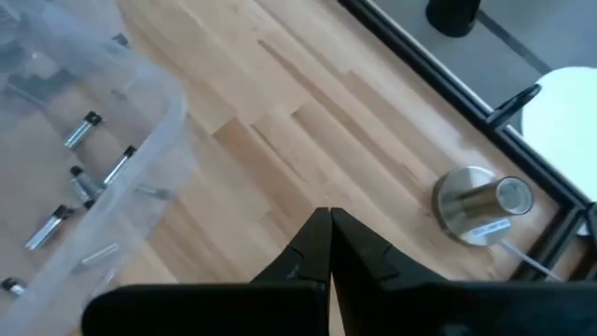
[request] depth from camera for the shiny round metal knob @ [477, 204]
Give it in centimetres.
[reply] 33.9 cm
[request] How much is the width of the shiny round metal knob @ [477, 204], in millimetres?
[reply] 97 mm
